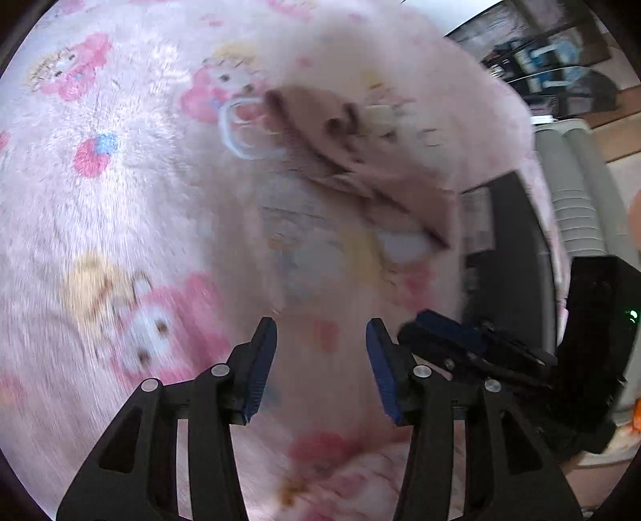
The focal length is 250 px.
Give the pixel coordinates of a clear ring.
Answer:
(240, 128)

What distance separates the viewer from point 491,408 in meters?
0.052

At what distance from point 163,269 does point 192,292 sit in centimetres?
2.4

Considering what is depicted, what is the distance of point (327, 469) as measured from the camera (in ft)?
0.513

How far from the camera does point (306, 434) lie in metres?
0.156

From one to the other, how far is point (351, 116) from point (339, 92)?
41 millimetres

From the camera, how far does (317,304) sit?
18.3cm

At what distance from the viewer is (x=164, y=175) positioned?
13.8 centimetres

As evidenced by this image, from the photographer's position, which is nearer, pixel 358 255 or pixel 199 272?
pixel 199 272

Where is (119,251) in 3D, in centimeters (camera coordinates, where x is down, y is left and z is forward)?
(-0.8, 12.2, 11.6)

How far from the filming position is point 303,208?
0.630 feet

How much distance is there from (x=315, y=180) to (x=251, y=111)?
87 millimetres

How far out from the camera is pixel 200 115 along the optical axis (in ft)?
0.512

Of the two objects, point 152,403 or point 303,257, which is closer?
point 152,403

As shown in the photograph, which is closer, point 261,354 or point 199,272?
point 261,354

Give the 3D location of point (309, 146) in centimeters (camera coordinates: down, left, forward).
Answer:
(-10.6, 0.7, 20.6)

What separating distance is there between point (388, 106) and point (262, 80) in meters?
0.183

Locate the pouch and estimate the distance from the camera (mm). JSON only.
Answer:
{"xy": [361, 160], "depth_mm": 232}

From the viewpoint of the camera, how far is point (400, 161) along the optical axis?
26.1 cm

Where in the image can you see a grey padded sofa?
[577,192]
